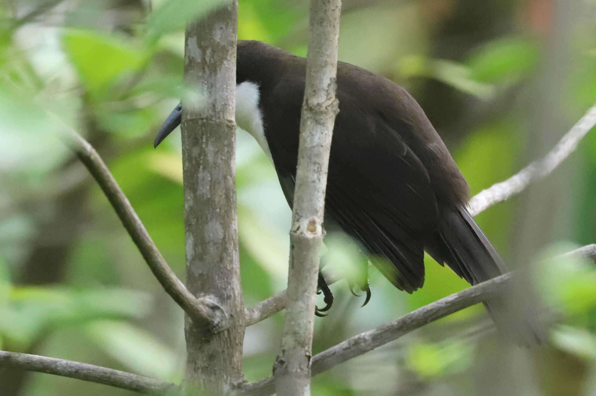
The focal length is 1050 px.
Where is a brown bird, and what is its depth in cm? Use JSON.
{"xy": [369, 169], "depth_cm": 59.9}
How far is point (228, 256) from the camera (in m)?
0.459
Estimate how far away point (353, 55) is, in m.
0.819
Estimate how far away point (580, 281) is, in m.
0.414
